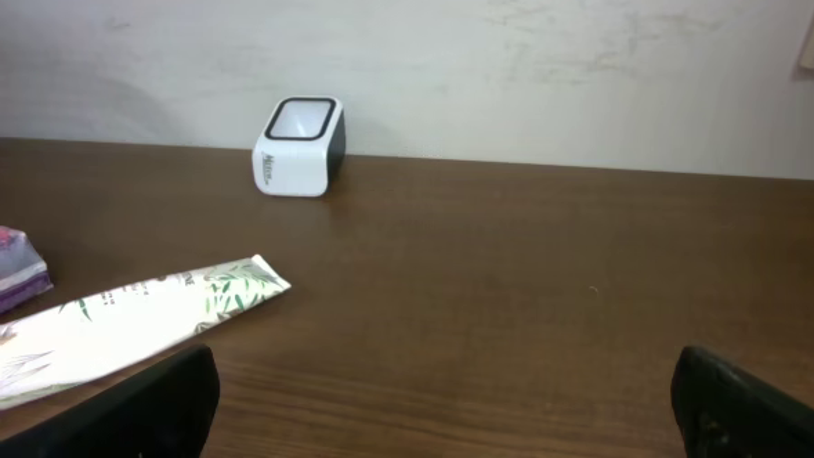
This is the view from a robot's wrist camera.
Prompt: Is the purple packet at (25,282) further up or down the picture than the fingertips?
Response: up

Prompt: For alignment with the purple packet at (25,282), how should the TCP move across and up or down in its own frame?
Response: left by 0.340 metres; down by 0.136 metres

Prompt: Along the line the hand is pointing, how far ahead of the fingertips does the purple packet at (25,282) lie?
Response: 0.231 metres

